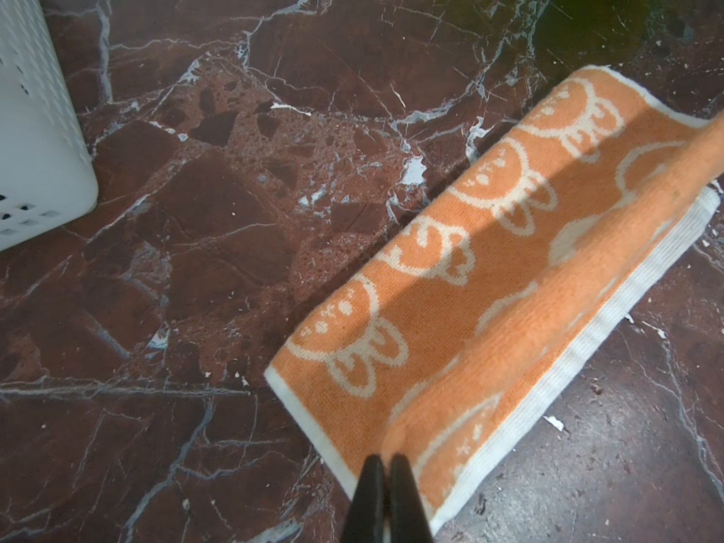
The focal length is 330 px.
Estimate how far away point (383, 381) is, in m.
0.159
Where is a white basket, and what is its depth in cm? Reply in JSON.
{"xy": [9, 162], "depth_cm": 13.6}
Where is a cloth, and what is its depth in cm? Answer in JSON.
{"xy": [429, 362], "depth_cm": 16.4}
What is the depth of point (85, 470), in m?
0.164
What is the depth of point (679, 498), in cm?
16.9
